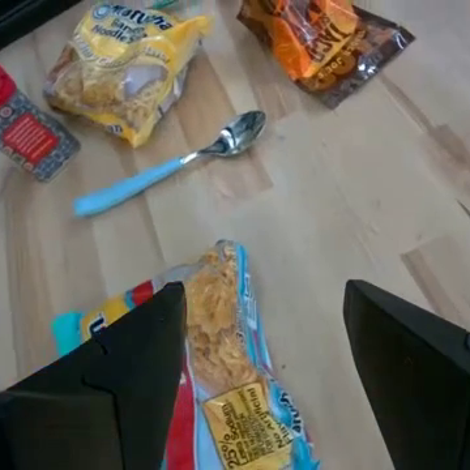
To hold on to the beef ramen packet seen at 333,43 with a single half-width crop, which side should I cut away, right or left?
Left.
If every pixel's y were replaced by height minus y, which side would the beef ramen packet seen at 333,43 land on, left or right?
Right.
